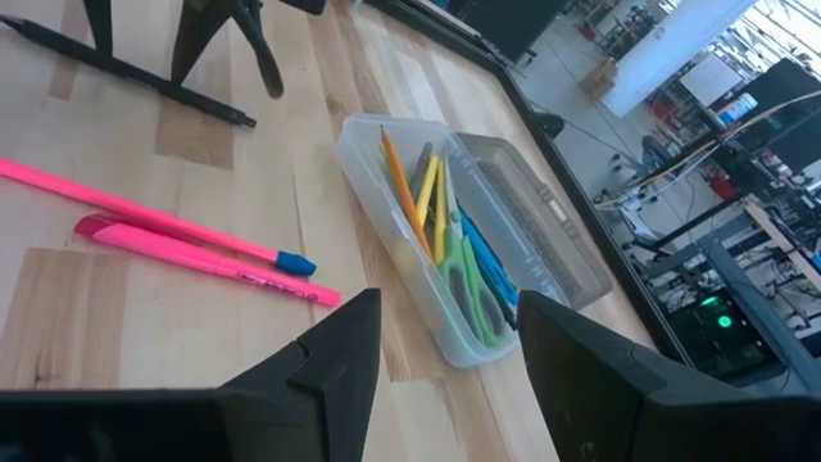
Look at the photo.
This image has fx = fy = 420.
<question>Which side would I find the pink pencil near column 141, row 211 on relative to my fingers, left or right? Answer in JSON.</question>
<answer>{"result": "left"}</answer>
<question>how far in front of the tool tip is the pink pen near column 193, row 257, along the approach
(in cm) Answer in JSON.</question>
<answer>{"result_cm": 10.2}</answer>
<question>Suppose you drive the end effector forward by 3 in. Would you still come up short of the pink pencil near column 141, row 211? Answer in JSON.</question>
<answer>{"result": true}</answer>
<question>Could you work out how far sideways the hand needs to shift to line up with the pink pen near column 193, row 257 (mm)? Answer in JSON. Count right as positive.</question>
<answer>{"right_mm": -125}</answer>
